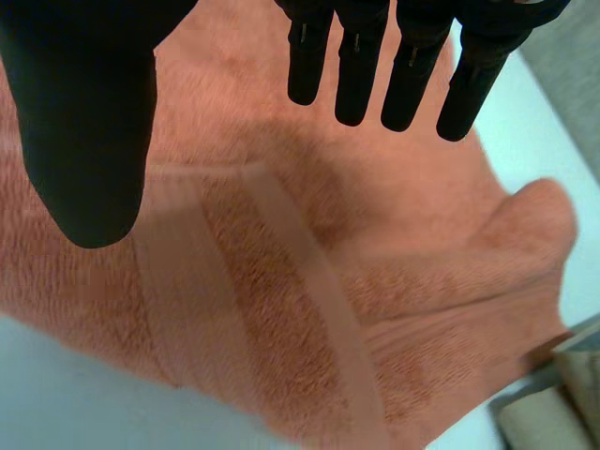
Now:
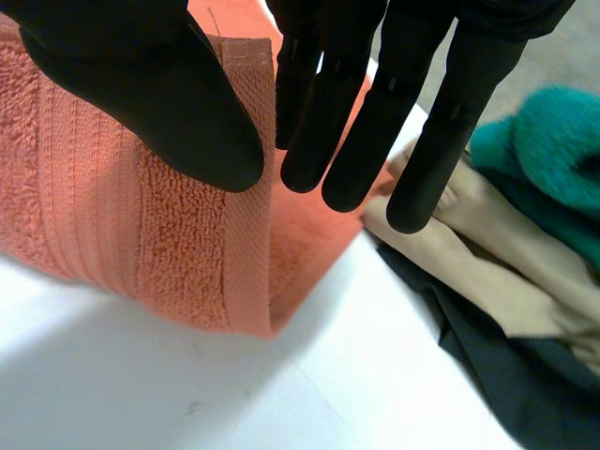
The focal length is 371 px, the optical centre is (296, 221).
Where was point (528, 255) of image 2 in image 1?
out of view
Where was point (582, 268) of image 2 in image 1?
out of view
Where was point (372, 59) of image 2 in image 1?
[565, 132]
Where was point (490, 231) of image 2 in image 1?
out of view
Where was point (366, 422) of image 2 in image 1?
out of view
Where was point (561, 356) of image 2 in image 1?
out of view
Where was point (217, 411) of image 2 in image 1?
out of view
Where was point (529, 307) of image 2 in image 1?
out of view
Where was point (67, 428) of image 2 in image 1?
out of view
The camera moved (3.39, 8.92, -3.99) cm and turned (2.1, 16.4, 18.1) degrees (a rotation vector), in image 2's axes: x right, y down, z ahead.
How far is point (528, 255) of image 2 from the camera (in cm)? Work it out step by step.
Same point in image 1: out of view, so can't triangulate
Estimated depth ≈ 21.9 cm
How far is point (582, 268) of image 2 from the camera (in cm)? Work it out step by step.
Same point in image 1: out of view, so can't triangulate
Estimated depth ≈ 21.5 cm
